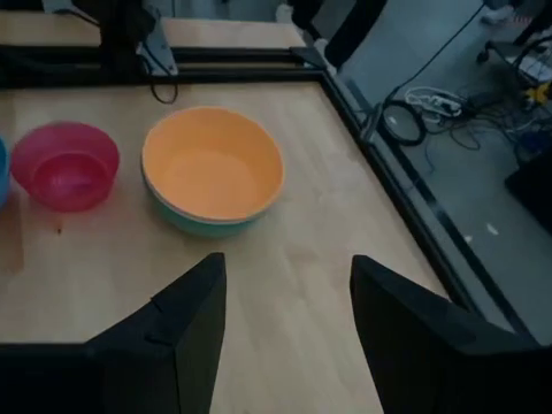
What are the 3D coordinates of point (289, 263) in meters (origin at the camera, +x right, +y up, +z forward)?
(0.016, -0.075, 0.495)

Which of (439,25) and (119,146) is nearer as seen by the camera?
(119,146)

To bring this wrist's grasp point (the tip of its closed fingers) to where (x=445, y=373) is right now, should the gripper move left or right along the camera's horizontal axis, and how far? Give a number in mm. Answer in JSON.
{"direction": "right", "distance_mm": 24}

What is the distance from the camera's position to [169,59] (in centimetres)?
60.6

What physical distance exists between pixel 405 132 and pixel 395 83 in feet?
1.388

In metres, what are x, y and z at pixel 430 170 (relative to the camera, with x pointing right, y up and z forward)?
(0.767, 0.181, 1.921)

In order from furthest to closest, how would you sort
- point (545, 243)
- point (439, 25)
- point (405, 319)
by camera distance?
1. point (439, 25)
2. point (545, 243)
3. point (405, 319)

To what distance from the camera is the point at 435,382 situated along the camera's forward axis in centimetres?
6.5

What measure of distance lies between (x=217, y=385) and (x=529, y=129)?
2.604 meters

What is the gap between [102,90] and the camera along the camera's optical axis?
56.4 cm

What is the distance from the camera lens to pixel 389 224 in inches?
23.23

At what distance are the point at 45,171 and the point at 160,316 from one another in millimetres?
475

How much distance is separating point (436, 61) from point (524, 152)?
830mm

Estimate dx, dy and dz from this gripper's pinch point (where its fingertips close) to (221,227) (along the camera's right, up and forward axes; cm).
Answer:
(-6.6, -0.4, 31.2)

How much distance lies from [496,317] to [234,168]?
4.762 ft

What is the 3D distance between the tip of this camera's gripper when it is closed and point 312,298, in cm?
38.3

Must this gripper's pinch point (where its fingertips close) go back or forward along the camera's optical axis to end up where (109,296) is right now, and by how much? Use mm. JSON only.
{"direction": "forward", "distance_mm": 290}

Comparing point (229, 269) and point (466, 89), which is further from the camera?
point (466, 89)

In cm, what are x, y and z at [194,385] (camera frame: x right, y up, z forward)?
(-1.6, -3.5, 7.2)

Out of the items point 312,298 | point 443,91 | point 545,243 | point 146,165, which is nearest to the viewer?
point 146,165

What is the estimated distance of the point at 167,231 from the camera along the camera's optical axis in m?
0.465

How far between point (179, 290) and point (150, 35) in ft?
2.071

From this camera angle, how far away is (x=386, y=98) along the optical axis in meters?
2.129

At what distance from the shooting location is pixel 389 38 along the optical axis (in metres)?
2.579

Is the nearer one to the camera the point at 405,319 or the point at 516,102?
the point at 405,319

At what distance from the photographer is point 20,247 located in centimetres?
39.7

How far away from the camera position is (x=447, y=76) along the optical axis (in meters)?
2.507
